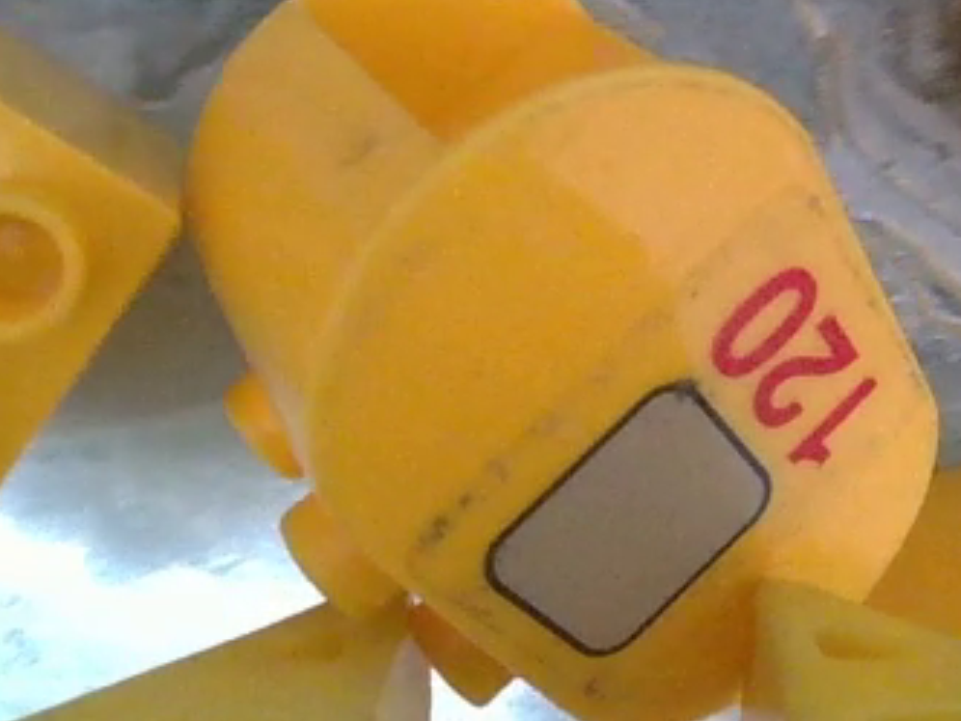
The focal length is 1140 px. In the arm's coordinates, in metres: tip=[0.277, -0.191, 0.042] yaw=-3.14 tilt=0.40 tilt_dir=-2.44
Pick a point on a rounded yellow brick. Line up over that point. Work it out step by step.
Rounded yellow brick: at (519, 282)
Going straight down, the gripper lands at: (577, 652)
Offset right in the picture ≈ -0.008 m
Offset up in the picture ≈ 0.035 m
Picture right, in the arm's axes = (cos(yaw), sin(yaw)) = (cos(-3.14), sin(-3.14)) = (-1.000, -0.002)
Picture up, in the arm's axes = (-sin(yaw), cos(yaw)) = (0.002, -1.000)
Move = offset right × picture right + offset up × picture up = -0.008 × (-1.000, -0.002) + 0.035 × (0.002, -1.000) = (0.008, -0.035) m
Goal = tip + move = (0.277, -0.191) + (0.008, -0.035) = (0.285, -0.226) m
Length of the move = √(0.008² + (-0.035)²) = 0.036 m
Already lined up (within 0.02 m)? 0.036 ≥ 0.02, so no
